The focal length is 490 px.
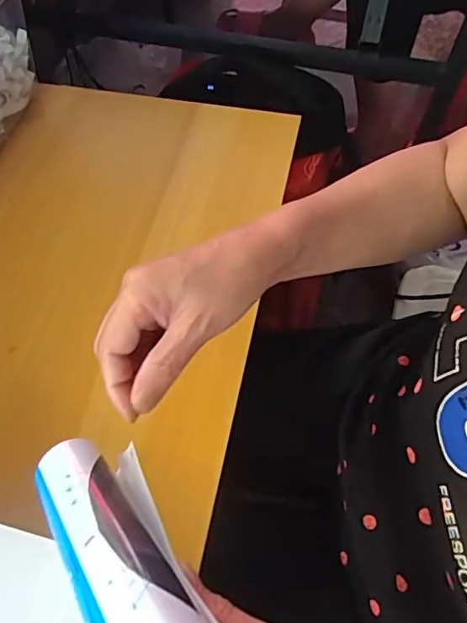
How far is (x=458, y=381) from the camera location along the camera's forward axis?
264 millimetres

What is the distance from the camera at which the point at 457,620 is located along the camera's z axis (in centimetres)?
31.8

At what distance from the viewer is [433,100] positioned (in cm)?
71.5

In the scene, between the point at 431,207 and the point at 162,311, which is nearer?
the point at 162,311

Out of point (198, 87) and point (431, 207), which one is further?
point (198, 87)

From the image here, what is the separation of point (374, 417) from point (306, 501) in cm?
17.8

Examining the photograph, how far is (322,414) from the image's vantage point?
54.1 cm

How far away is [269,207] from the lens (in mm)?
538

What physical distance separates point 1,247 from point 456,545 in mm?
449

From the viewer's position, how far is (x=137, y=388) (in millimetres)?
268

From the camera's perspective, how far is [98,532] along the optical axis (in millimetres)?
230

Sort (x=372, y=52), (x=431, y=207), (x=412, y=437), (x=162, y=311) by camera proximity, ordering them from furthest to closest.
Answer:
(x=372, y=52), (x=431, y=207), (x=412, y=437), (x=162, y=311)

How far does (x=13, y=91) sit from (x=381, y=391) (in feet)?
1.591

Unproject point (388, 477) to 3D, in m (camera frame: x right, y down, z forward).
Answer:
(0.104, 0.109, 0.360)

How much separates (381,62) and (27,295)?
0.585m

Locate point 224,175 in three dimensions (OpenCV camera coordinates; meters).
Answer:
(-0.011, -0.152, 0.526)

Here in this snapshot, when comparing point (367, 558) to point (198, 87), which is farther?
point (198, 87)

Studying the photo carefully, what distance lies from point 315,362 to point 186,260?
0.954ft

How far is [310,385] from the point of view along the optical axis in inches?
21.16

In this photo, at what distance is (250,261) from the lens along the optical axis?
28.1cm

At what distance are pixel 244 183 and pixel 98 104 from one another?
0.643ft

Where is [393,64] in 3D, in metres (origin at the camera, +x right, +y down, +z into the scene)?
(0.231, -0.362, 0.690)

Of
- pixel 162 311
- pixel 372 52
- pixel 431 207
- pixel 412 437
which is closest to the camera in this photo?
pixel 162 311
